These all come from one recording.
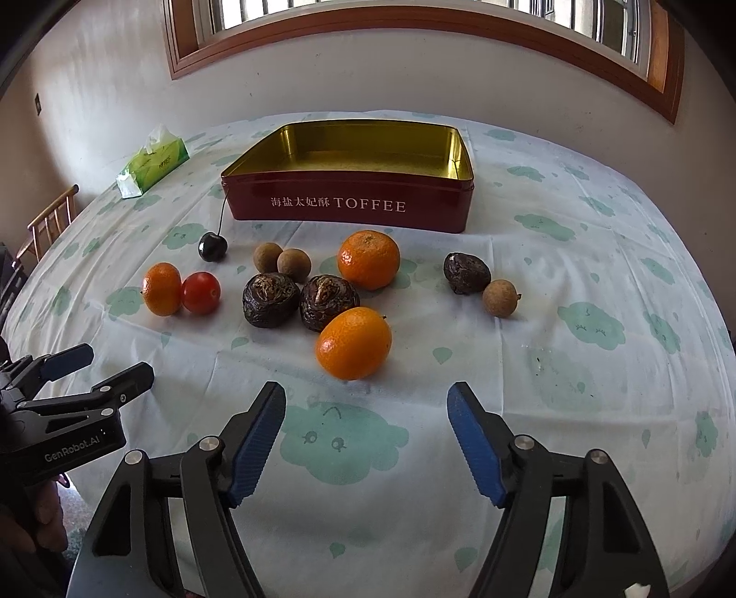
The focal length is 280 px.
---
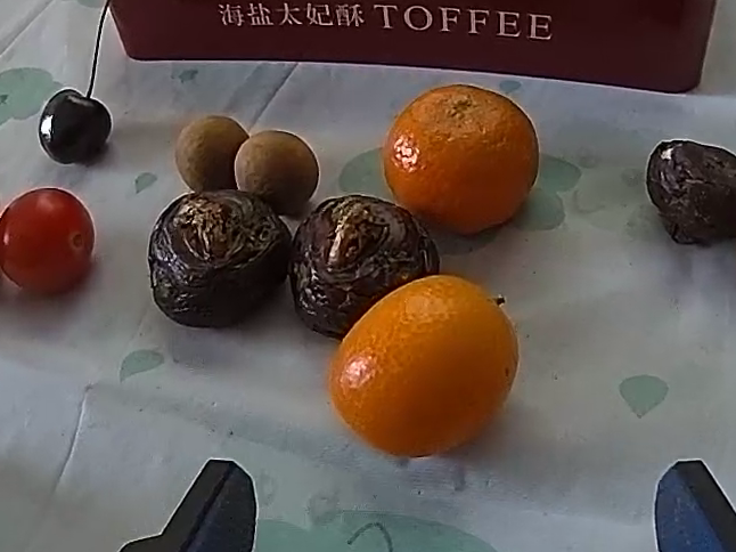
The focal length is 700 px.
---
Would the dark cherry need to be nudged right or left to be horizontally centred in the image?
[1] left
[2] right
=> [2] right
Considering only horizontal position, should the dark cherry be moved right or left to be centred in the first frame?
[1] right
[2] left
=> [1] right
